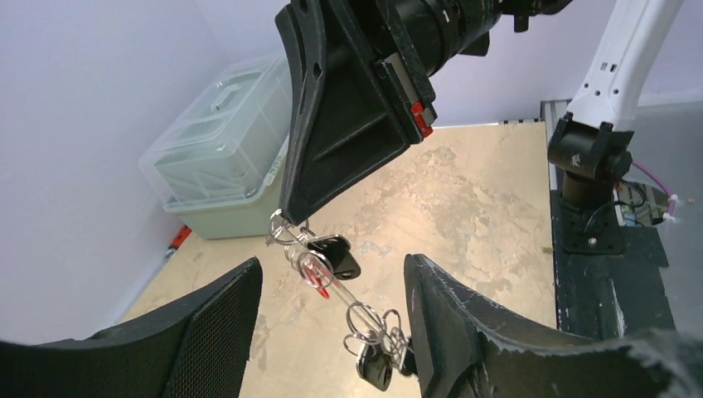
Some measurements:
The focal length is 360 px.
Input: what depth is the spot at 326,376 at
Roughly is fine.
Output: 46 centimeters
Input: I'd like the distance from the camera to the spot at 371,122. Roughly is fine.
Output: 20 centimeters
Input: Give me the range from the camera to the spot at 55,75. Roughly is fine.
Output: 58 centimeters
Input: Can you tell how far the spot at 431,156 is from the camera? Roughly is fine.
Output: 73 centimeters
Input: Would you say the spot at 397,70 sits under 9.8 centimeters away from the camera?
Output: No
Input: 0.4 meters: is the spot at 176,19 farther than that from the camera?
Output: Yes
